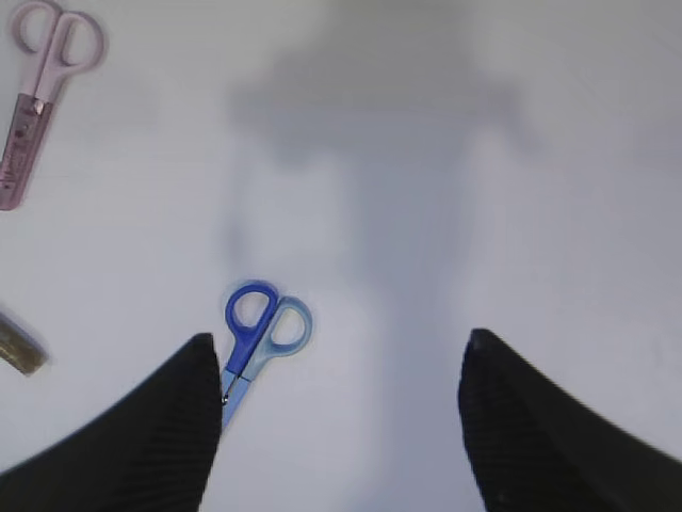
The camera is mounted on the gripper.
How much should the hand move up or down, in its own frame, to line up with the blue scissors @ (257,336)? 11.2 cm down
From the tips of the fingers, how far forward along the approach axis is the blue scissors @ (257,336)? 16.3 cm
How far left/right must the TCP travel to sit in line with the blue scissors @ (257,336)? 4.6 cm to the left
